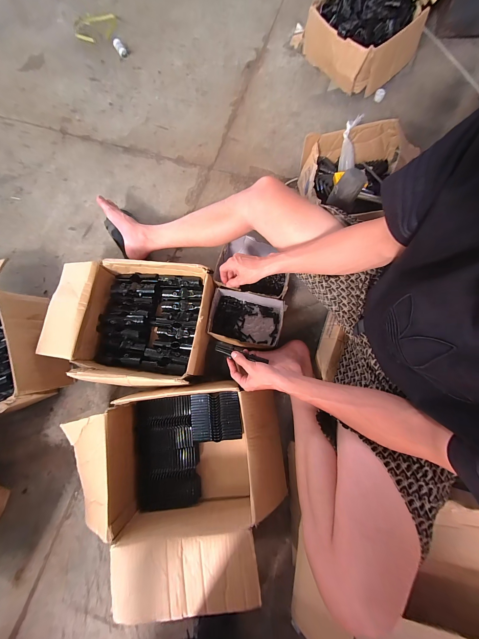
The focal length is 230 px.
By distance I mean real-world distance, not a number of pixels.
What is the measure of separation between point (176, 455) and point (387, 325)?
59.0 cm

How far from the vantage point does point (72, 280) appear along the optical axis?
2.105ft

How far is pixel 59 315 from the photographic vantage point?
2.058ft

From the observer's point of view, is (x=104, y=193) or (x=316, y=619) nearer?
(x=316, y=619)

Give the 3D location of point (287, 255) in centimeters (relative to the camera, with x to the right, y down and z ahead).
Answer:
(10.2, -13.8, 49.4)

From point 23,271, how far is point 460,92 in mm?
1710

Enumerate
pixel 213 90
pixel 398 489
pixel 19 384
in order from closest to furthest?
pixel 398 489 → pixel 19 384 → pixel 213 90

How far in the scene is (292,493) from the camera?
1.909 feet

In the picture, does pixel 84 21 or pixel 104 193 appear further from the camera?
pixel 84 21

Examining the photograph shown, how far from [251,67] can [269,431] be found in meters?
1.36

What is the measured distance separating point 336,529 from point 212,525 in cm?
27.6

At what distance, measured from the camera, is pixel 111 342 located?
2.202ft

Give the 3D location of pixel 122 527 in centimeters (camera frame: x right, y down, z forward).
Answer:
(-26.5, 47.2, 52.5)

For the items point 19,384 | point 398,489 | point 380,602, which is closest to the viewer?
point 380,602

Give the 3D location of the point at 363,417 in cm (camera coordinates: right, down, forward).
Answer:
(20.7, 16.4, 38.6)

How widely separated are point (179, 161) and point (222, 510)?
1.09 m

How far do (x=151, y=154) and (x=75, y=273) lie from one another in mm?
553

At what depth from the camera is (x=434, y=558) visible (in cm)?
39.3

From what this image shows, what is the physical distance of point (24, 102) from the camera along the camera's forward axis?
93.4cm

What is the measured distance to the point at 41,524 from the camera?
62.1 centimetres

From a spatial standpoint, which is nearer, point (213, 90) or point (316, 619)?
point (316, 619)

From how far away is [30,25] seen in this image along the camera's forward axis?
1.02 m
